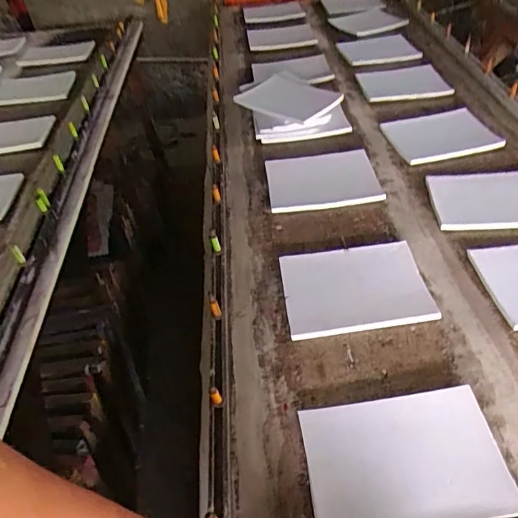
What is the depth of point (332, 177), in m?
1.147
